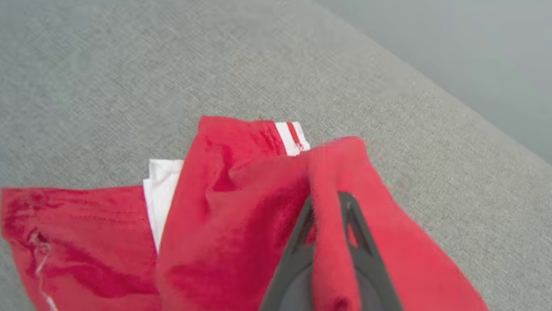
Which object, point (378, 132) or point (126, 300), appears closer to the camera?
point (126, 300)

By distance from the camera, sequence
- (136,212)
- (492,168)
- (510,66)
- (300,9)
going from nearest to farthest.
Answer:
(136,212), (492,168), (300,9), (510,66)

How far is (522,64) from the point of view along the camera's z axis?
39.2 cm

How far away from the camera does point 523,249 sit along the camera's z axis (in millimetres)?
220

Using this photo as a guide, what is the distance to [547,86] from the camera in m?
0.39

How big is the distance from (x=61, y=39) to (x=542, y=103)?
19.55 inches

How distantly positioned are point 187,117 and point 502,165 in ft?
0.76

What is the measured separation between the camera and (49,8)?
0.26m

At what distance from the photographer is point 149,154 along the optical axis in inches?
8.24

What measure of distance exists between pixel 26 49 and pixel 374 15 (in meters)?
0.42

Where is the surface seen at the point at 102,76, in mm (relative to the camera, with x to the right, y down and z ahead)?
(-108, -50, 233)

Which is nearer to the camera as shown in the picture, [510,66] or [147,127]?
[147,127]

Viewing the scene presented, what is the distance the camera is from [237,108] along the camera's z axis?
234 millimetres

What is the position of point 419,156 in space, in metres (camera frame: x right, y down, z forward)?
(0.101, 0.000, 0.237)

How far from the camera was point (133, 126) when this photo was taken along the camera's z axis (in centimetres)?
21.7

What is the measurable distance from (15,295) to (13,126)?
94 mm

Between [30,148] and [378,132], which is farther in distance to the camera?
[378,132]

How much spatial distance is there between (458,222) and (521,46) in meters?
0.29

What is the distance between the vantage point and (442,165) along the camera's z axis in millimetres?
238

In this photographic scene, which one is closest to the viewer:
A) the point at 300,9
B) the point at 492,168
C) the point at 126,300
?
the point at 126,300

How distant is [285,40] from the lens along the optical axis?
10.90 inches

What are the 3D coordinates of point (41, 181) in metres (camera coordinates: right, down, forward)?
(-0.123, 0.014, 0.196)

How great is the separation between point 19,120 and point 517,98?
50.5 cm
